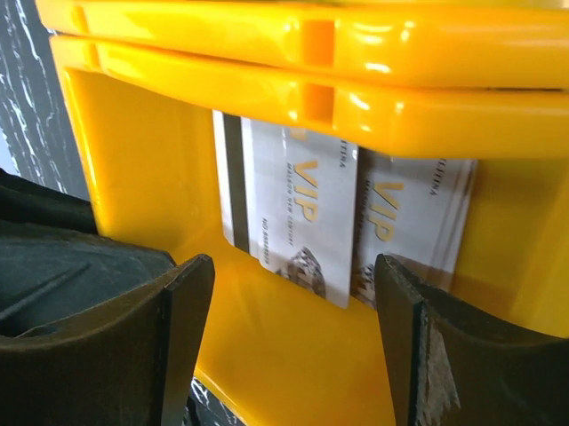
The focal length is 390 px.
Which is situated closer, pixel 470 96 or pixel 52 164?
pixel 470 96

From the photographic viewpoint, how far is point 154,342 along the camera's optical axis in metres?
0.092

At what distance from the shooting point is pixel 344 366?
0.493 feet

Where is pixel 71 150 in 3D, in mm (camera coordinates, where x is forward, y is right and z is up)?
(385, -204, 60)

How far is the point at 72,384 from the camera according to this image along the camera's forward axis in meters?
0.061

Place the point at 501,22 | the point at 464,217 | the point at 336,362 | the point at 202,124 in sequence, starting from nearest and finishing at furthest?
1. the point at 501,22
2. the point at 464,217
3. the point at 336,362
4. the point at 202,124

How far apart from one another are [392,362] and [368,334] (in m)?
0.046

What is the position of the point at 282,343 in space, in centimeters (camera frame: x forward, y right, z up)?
(16.0, -0.1, -5.4)

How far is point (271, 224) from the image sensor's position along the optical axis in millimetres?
179

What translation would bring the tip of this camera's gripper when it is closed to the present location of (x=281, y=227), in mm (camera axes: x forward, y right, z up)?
(26, -4, 12)

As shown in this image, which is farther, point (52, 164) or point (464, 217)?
point (52, 164)

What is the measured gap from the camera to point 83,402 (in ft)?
0.212

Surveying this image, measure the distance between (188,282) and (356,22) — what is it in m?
0.086

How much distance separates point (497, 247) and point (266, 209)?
97mm

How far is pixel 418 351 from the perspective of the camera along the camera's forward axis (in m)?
0.088

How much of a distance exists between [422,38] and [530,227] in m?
0.087

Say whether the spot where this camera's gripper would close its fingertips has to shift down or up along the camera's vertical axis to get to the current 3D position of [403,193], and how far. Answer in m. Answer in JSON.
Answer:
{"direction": "up", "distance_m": 0.026}

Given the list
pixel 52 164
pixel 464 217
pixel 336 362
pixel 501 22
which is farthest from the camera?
pixel 52 164

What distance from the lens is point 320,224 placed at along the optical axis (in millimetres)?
160

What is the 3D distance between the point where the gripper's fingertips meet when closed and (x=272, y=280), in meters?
0.040

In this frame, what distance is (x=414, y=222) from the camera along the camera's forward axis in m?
0.140

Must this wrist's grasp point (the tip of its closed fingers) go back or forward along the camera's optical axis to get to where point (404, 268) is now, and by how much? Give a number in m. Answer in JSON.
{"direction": "back", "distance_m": 0.029}

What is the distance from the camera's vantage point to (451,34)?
0.197ft

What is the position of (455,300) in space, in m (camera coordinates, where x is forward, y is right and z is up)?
(0.090, 0.042, -0.021)

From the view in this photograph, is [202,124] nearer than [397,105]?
No

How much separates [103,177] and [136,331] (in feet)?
0.313

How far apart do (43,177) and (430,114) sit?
1.711 feet
